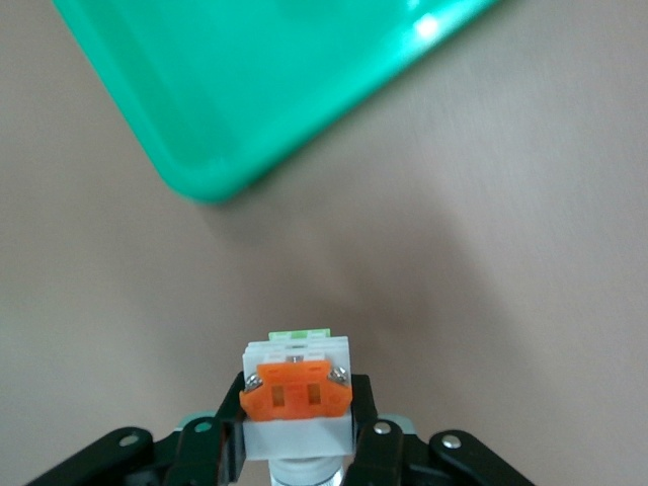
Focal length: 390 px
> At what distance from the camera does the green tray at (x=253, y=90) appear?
25.6 centimeters.
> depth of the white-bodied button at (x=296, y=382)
12.9 centimeters.
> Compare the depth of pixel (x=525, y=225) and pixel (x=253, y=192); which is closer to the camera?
Pixel (x=525, y=225).
